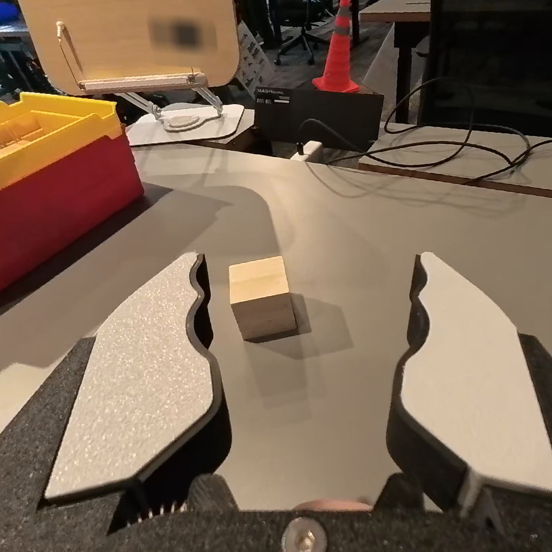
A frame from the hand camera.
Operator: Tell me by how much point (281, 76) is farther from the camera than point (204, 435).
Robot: Around 342.2cm.
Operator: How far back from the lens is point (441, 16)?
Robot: Around 108.6cm.
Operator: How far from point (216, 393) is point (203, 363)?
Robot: Around 0.9cm.
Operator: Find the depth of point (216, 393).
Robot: Around 7.6cm.
